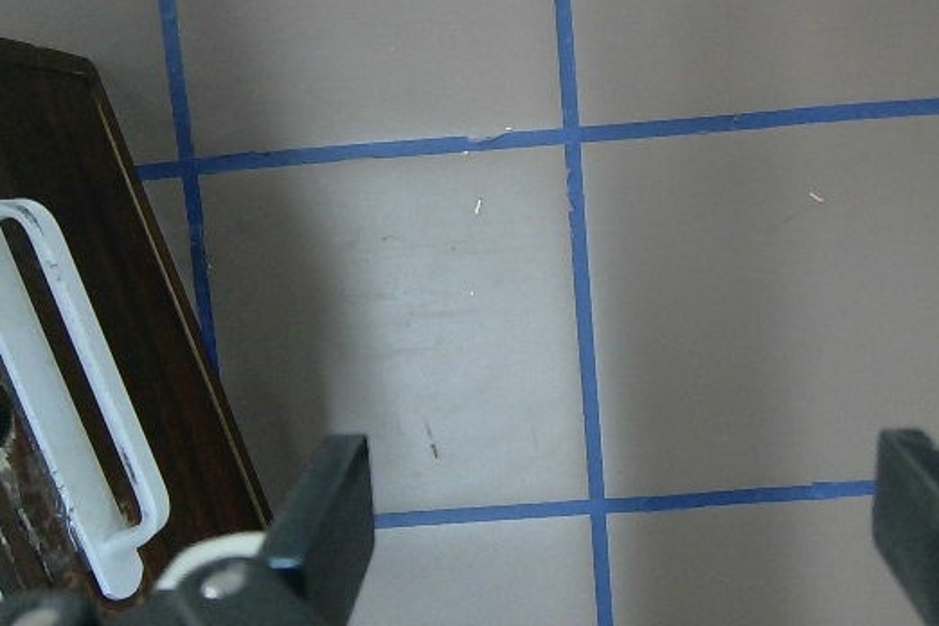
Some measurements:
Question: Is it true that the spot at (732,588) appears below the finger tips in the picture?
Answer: yes

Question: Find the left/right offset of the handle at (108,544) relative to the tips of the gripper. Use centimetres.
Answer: 21.4 cm to the left

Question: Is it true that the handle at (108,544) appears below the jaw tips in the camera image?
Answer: yes

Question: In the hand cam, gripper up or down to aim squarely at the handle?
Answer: down

